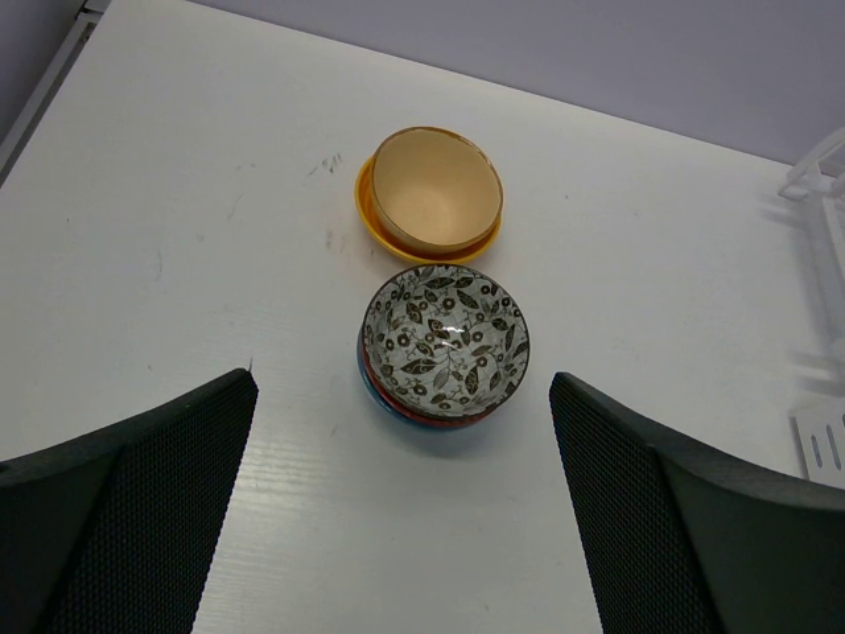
end effector to the patterned bowl located at (446, 349) axial (cm): 16
the patterned bowl located at (446, 349) left-right relation to gripper: right
